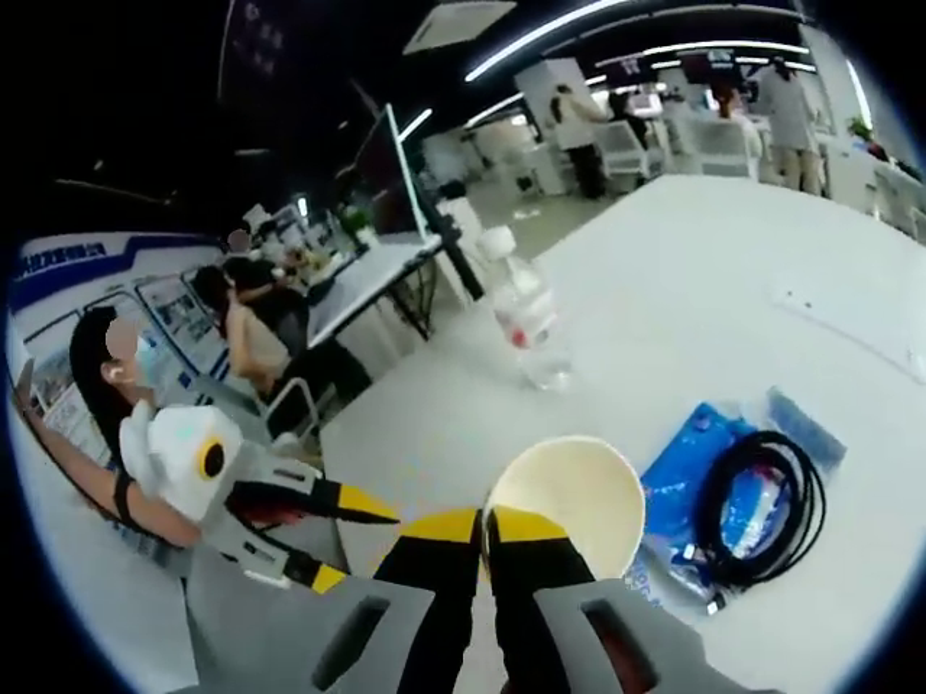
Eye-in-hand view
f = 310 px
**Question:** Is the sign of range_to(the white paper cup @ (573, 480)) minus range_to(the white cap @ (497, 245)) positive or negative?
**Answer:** Negative.

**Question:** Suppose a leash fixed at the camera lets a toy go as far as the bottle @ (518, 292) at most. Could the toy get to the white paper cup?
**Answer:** Yes.

